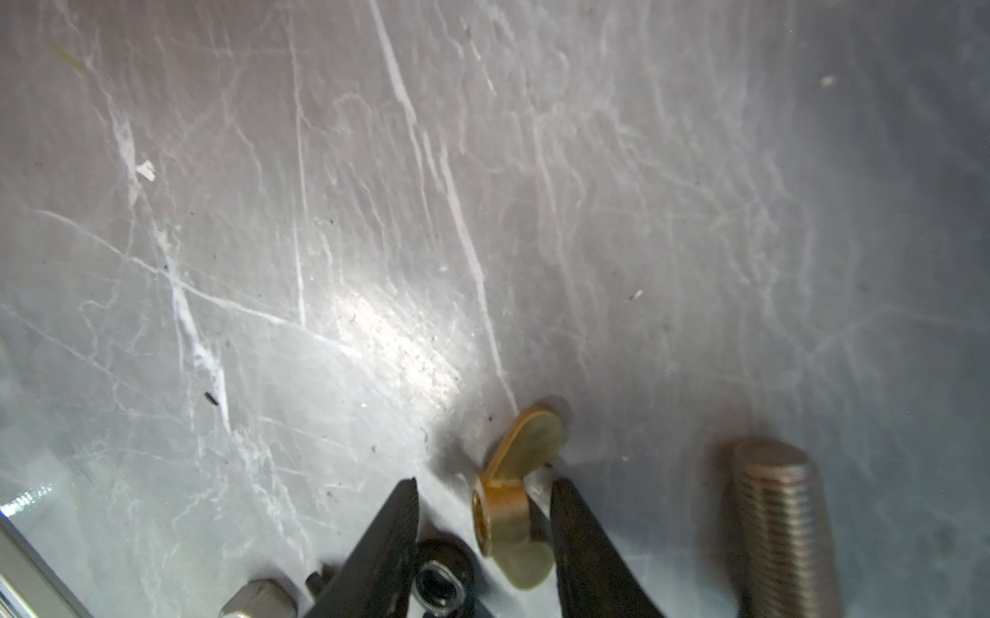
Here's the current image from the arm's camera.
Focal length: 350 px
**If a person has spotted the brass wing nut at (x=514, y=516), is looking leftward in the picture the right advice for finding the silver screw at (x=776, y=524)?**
no

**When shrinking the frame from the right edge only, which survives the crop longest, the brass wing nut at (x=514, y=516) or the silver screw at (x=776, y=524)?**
the brass wing nut

